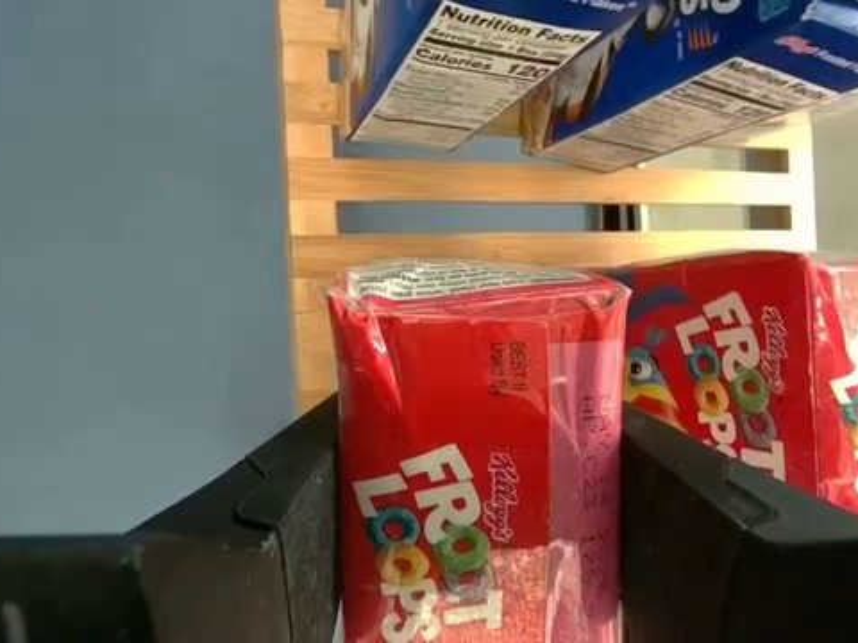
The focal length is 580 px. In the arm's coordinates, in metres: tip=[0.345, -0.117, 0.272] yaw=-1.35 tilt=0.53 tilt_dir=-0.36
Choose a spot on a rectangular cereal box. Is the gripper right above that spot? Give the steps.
Rectangular cereal box: at (474, 445)
Going straight down, the gripper lands at: (483, 416)
Error right in the picture ≈ -0.013 m
Error up in the picture ≈ -0.001 m
Picture right, in the arm's axes = (cos(yaw), sin(yaw)) = (cos(-1.35), sin(-1.35)) = (0.219, -0.976)
Picture up, in the arm's axes = (-sin(yaw), cos(yaw)) = (0.976, 0.219)
Move = error right × picture right + error up × picture up = -0.013 × (0.219, -0.976) + (-0.001) × (0.976, 0.219) = (-0.004, 0.012) m
Goal = tip + move = (0.345, -0.117) + (-0.004, 0.012) = (0.341, -0.105) m
Distance to move = √((-0.004)² + 0.012²) = 0.013 m
Lined up (within 0.02 m)? 0.013 < 0.02, so yes
